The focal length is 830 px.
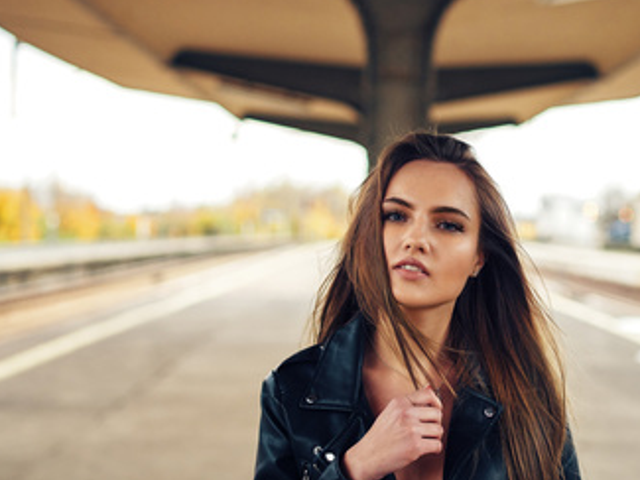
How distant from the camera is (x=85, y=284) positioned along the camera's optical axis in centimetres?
2662

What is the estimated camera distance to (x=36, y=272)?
2796 centimetres

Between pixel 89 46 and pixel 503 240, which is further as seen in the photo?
pixel 89 46

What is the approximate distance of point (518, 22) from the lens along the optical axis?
1177cm

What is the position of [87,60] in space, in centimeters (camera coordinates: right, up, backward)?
(-430, 336, -1614)

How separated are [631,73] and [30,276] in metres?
20.1

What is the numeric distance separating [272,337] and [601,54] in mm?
7601

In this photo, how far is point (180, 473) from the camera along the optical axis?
22.2 ft

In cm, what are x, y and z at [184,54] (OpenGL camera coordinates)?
(-244, 340, -1558)

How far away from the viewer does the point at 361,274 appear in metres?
1.90

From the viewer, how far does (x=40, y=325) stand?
16735mm

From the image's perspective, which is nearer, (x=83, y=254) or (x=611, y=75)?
(x=611, y=75)

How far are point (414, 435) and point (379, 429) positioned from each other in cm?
7

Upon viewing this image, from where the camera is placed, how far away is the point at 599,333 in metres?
16.2

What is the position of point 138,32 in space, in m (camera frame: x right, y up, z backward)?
(-2.87, 3.33, -13.76)

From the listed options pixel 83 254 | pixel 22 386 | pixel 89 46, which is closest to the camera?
pixel 22 386

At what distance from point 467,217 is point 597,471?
224 inches

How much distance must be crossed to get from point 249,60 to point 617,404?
9461 millimetres

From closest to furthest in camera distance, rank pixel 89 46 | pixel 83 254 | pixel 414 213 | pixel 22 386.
pixel 414 213, pixel 22 386, pixel 89 46, pixel 83 254

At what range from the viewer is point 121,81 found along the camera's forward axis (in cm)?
1886

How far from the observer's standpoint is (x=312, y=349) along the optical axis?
6.13ft

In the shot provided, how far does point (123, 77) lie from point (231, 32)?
5461 millimetres

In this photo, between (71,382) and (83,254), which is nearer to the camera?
(71,382)
